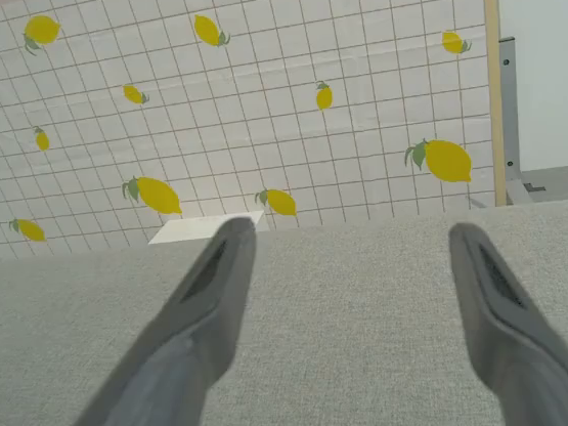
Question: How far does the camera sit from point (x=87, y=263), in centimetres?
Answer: 49.3 cm

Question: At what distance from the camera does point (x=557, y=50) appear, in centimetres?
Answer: 92.5 cm

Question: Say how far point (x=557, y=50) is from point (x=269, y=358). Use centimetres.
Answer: 92.0 cm

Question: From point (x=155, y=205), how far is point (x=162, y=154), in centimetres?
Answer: 12.4 cm

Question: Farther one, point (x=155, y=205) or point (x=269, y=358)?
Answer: point (x=155, y=205)

